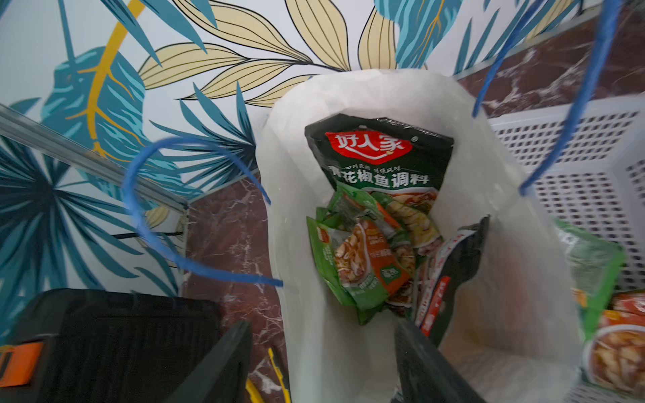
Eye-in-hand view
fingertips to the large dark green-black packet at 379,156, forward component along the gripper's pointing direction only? about 8.8 in
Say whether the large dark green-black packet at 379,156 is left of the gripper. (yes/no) no
